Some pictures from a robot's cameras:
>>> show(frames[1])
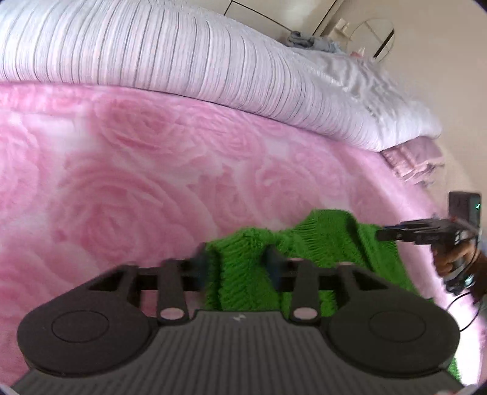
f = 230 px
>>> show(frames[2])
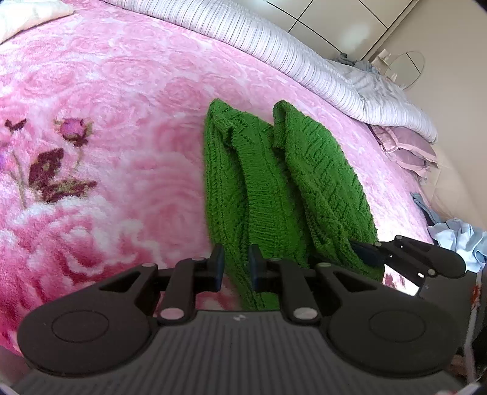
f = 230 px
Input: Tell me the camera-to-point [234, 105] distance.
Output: about 40.0 centimetres
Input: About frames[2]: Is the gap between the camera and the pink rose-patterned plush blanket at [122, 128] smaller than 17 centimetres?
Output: nope
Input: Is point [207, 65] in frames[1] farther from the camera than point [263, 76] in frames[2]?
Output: nope
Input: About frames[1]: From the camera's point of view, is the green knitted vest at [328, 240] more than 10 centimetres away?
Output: yep
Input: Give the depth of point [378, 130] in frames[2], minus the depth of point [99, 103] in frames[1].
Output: 78.6 centimetres
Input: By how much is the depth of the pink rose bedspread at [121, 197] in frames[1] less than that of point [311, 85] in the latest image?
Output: 60.4 centimetres
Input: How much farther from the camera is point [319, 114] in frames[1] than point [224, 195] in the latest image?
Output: 21.3 centimetres
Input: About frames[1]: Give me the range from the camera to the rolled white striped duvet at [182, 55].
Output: about 25.7 centimetres
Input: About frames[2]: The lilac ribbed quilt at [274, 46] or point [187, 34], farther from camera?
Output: the lilac ribbed quilt at [274, 46]
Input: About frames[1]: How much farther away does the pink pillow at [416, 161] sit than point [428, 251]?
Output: about 24.3 centimetres
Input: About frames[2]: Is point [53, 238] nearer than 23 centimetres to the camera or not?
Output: yep
